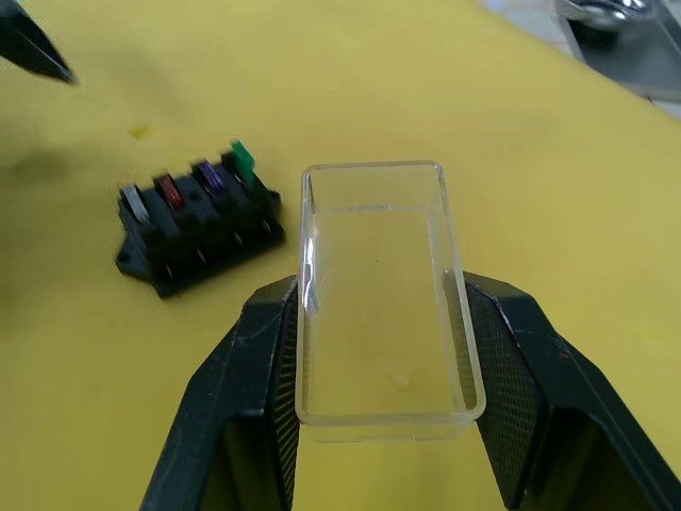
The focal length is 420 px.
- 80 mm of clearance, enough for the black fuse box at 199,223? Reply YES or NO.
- YES
